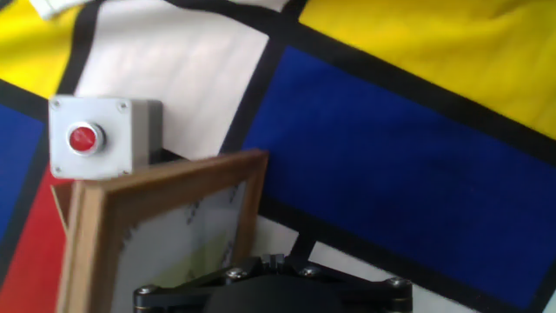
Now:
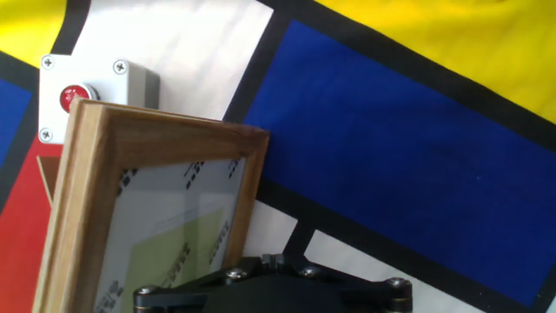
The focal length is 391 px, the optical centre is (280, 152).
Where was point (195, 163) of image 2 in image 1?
[195, 201]
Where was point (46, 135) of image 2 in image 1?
[58, 170]
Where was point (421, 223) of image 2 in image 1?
[417, 236]
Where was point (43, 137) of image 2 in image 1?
[55, 172]
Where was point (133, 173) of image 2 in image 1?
[134, 228]
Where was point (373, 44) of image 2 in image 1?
[366, 66]
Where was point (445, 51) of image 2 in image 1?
[437, 70]
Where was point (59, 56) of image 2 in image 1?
[66, 99]
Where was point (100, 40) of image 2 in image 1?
[104, 71]
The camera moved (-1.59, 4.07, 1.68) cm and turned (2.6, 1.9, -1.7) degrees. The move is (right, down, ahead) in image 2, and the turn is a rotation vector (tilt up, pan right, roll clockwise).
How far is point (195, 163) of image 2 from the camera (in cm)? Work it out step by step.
Match in image 1: (195, 201)
Lens distortion: small
Without the rotation = (195, 201) rotated by (-2.6, -1.9, 1.7) degrees = (179, 217)
Disparity in y = 217 - 163 = 54 px
Pixels from centre = 217 - 152 = 65 px
Depth = (focal length * move down - pixels from centre * move ahead) / disparity = (391 * 4.07 - 65 * 1.68) / 54 = (1591.37 - 109.2) / 54 = 1482.17 / 54 = 27.4 cm
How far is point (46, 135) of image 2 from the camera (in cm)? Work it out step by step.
Match in image 1: (58, 170)
Lens distortion: small
Without the rotation = (58, 170) rotated by (-2.6, -1.9, 1.7) degrees = (39, 181)
Disparity in y = 181 - 135 = 46 px
Pixels from centre = 181 - 152 = 29 px
Depth = (focal length * move down - pixels from centre * move ahead) / disparity = (391 * 4.07 - 29 * 1.68) / 46 = (1591.37 - 48.72) / 46 = 1542.65 / 46 = 33.5 cm
